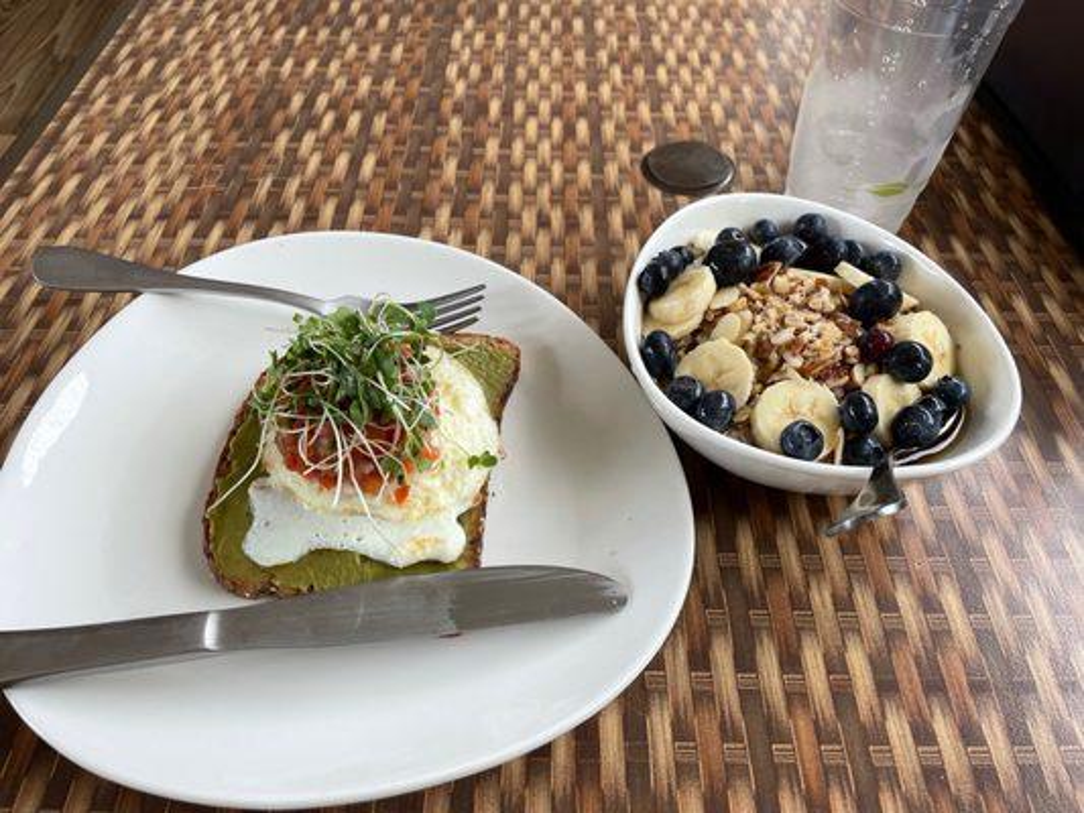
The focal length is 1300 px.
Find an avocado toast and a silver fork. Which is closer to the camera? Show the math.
Avocado toast: pixel (338, 561), depth ≈ 47.7 cm
Silver fork: pixel (157, 279), depth ≈ 55.6 cm
Compare the depths: 47.7 < 55.6
Closer to the camera: avocado toast
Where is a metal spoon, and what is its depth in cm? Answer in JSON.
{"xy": [885, 482], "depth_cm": 46.5}
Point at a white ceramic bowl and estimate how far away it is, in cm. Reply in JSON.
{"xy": [914, 279], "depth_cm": 55.0}
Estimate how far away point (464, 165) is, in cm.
67.7
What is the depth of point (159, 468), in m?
0.506
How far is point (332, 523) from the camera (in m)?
0.482
